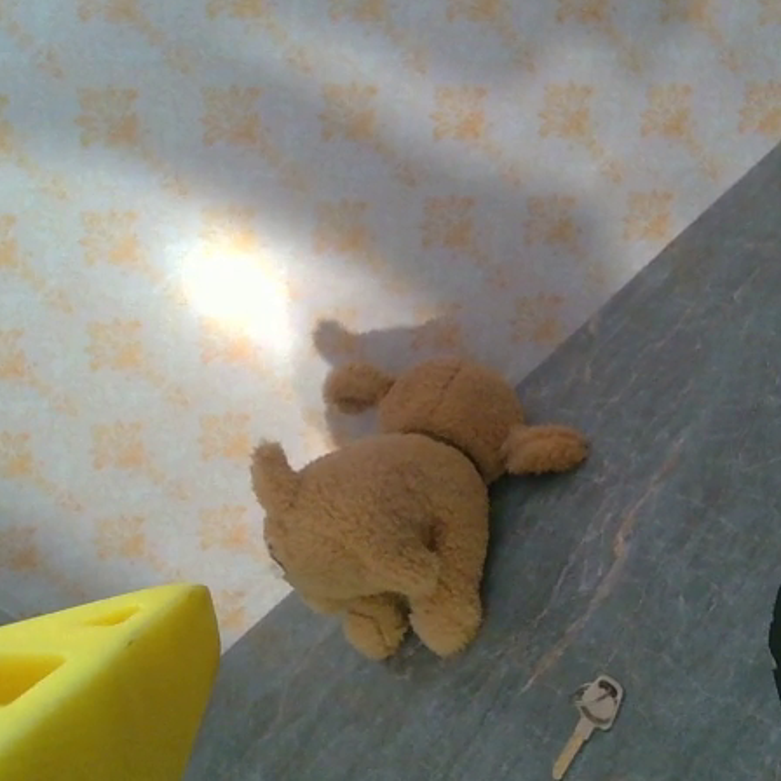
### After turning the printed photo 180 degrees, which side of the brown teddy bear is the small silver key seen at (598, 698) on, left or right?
Left.

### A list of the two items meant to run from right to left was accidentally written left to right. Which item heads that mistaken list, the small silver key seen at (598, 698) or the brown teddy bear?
The brown teddy bear.

